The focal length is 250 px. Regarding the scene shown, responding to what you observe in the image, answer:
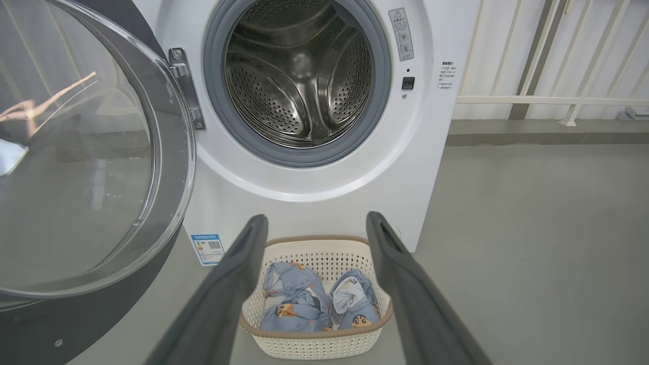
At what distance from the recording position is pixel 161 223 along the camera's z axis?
0.939ft

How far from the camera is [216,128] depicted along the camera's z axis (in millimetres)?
470

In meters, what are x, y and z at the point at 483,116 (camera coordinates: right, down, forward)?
(1.000, -0.379, 1.541)

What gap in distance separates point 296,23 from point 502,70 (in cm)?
117.7

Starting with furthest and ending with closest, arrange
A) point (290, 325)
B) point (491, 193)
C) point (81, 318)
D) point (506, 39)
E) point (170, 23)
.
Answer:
point (506, 39)
point (491, 193)
point (290, 325)
point (170, 23)
point (81, 318)

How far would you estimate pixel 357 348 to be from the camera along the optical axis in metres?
0.427

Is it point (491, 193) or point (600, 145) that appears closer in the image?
point (491, 193)

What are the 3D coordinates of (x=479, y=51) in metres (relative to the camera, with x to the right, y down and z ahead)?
(0.805, -0.650, 1.260)

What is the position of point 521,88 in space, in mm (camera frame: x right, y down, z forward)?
(1122, -503, 1375)

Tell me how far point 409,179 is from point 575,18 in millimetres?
1483

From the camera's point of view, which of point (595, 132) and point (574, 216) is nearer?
point (574, 216)

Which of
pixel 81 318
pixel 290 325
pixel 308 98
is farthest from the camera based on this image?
pixel 308 98

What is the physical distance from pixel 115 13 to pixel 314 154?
36.3cm

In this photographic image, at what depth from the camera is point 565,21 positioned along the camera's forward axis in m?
1.187

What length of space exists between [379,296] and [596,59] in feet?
5.661

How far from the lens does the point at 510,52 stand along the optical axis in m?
1.273

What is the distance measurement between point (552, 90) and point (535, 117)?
205 mm

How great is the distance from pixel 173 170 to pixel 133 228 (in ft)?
0.281

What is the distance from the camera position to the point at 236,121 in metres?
0.470

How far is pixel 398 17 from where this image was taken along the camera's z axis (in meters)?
0.400

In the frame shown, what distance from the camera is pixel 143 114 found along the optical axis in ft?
1.022

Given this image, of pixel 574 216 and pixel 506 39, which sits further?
pixel 506 39

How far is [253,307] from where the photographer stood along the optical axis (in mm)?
479
